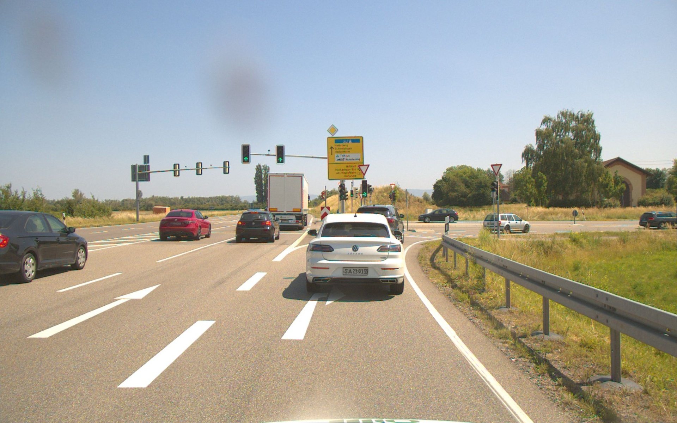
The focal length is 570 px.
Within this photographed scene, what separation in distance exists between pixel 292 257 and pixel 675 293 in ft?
46.6

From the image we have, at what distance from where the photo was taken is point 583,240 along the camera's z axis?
115 ft

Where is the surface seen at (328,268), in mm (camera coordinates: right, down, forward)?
(-264, 965, 9580)

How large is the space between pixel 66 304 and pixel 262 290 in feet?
11.0

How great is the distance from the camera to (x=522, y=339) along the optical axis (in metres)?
6.93

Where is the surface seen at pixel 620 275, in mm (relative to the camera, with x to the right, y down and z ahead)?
(12456, 2914, 25657)

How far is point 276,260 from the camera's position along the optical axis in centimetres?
1698

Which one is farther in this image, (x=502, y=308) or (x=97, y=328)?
(x=502, y=308)

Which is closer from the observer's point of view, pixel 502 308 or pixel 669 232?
pixel 502 308

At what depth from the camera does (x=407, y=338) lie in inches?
267

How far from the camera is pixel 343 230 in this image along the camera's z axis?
9.83 meters

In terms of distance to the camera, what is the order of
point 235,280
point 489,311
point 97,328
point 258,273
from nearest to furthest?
1. point 97,328
2. point 489,311
3. point 235,280
4. point 258,273

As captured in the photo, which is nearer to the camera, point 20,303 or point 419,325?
point 419,325

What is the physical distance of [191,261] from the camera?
1727 cm

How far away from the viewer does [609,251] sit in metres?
34.5

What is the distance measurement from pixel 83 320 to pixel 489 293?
6.80 meters

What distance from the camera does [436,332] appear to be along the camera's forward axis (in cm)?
721

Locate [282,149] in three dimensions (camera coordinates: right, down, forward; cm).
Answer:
(-449, -409, 4150)

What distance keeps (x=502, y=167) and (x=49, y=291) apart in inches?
1192

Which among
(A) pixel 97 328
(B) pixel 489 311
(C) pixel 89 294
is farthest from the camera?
(C) pixel 89 294

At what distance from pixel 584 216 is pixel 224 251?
53402 millimetres

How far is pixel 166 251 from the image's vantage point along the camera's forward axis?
20.6 metres

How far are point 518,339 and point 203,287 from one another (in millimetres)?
6539
